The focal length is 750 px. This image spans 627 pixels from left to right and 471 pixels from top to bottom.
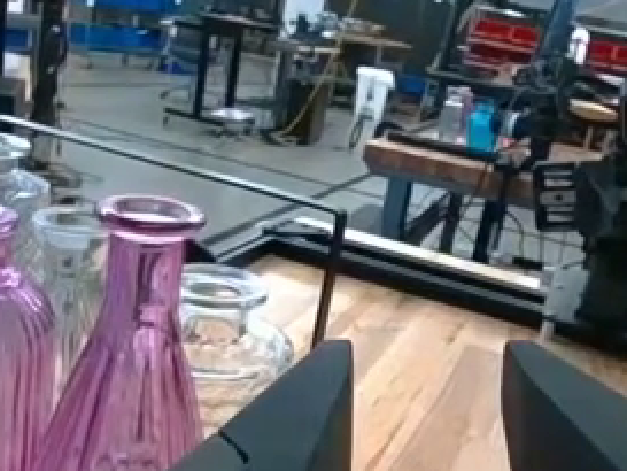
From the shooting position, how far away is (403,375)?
1.941ft

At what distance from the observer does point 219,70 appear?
5.836 meters

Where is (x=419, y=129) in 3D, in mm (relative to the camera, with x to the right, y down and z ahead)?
(309, -305, 2143)

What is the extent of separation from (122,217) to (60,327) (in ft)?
0.361

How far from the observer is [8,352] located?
0.263 m

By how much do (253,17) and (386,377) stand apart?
5233 millimetres

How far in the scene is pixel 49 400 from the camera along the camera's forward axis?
28.2 cm

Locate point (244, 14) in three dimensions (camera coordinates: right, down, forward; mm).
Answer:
(-491, -1612, 5518)

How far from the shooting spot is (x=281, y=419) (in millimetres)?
78

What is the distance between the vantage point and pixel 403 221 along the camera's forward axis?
1.975 m

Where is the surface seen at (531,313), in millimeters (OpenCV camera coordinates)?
(223, 80, 743)

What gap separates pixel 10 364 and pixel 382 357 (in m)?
0.396

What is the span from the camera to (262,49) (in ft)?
18.363

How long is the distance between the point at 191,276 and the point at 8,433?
9.6 centimetres

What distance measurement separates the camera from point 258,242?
2.702 feet

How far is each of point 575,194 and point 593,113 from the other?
1669 millimetres

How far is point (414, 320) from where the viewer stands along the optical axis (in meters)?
0.715
